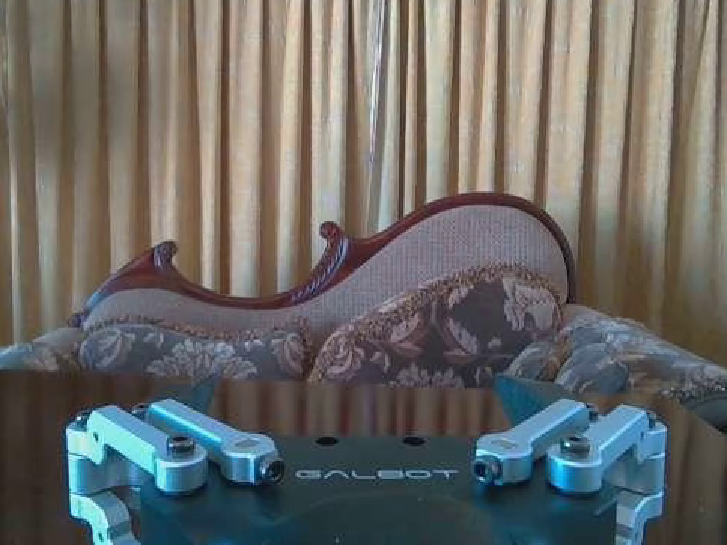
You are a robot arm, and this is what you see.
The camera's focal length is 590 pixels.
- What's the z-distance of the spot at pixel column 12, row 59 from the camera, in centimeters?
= 239.4
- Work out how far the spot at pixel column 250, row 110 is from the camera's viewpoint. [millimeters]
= 2424
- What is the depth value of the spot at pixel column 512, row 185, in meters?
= 2.498
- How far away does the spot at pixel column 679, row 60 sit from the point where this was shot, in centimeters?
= 244.3
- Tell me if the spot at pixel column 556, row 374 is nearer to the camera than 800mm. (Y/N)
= N
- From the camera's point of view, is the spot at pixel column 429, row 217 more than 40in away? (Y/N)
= Y
